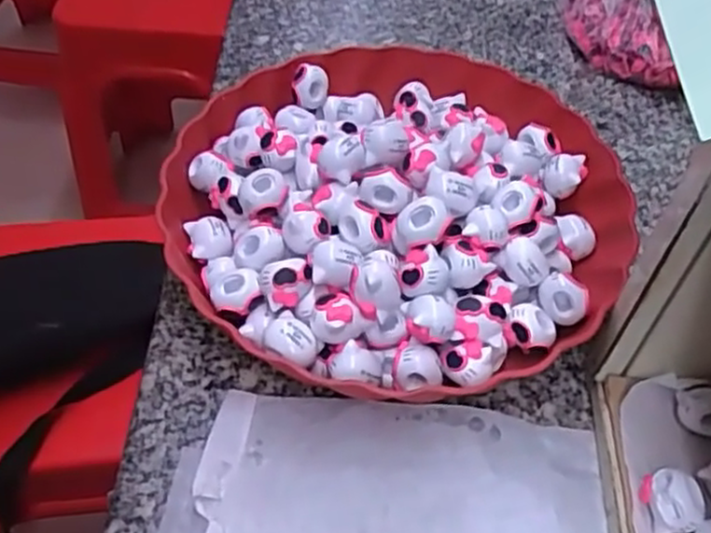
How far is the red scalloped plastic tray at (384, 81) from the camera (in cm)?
39.2
